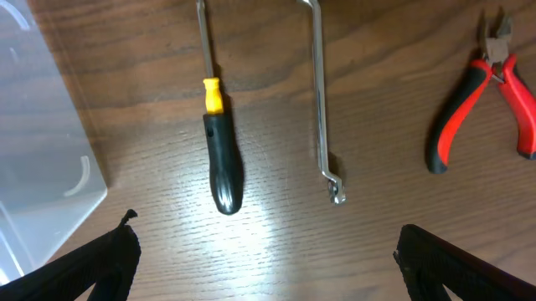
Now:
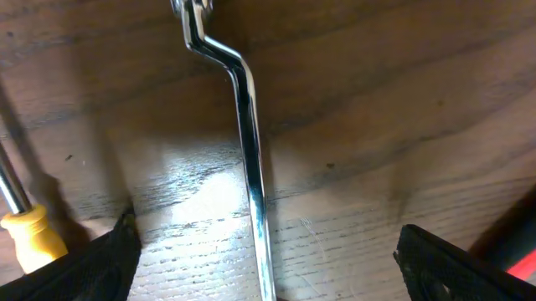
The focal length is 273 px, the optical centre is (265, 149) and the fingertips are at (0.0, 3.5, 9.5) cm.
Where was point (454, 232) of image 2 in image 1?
[422, 105]
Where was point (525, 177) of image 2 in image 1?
[454, 70]
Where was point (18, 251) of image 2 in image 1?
[206, 97]
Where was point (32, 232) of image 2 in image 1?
[214, 86]
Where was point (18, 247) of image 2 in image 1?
[207, 94]
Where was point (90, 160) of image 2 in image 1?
[238, 58]
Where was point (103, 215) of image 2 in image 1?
[239, 89]
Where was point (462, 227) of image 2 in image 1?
[426, 102]
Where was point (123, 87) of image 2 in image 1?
[260, 21]
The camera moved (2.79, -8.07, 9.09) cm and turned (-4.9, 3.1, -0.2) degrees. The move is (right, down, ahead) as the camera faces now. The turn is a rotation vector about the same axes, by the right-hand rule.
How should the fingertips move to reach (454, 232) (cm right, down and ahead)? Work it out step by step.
Match in image 1: (422, 105)
Lens distortion: small
Without the rotation = (422, 105) rotated by (4.9, -3.1, 0.2) degrees = (406, 83)
Shift in y = 83 - 232 = -149 px
Pixels from centre = 83 - 149 = -66 px
Depth = (focal length × move down - pixels from centre × move ahead) / shift = (273 × (-8.07) - (-66) × 9.09) / (-149) = (-2203.11 - (-599.94)) / (-149) = -1603.17 / (-149) = 10.8 cm
Right of the camera = (x - centre x) × depth / focal length = (454 - 265) × 10.8 / 273 = 7.5 cm
Down from the camera = (y - centre y) × depth / focal length = (232 - 149) × 10.8 / 273 = 3.3 cm
From the fingertips = (right, down, depth) - fingertips = (7.5, 3.3, 10.8) - (0.0, 3.5, 9.5) = (7.5, -0.2, 1.3) cm
Between the fingers? no
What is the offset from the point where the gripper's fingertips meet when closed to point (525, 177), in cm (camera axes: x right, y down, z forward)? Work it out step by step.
Match in image 1: (454, 70)
Lens distortion: small
Without the rotation = (454, 70) rotated by (4.9, -3.1, 0.2) degrees = (438, 48)
Shift in y = 48 - 177 = -129 px
Pixels from centre = 48 - 149 = -101 px
Depth = (focal length × move down - pixels from centre × move ahead) / shift = (273 × (-8.07) - (-101) × 9.09) / (-129) = (-2203.11 - (-918.09)) / (-129) = -1285.02 / (-129) = 10.0 cm
Right of the camera ≈ 9.7 cm
Down from the camera ≈ 1.0 cm
From the fingertips = (right, down, depth) - fingertips = (9.7, 1.0, 10.0) - (0.0, 3.5, 9.5) = (9.7, -2.5, 0.5) cm
Between the fingers? no
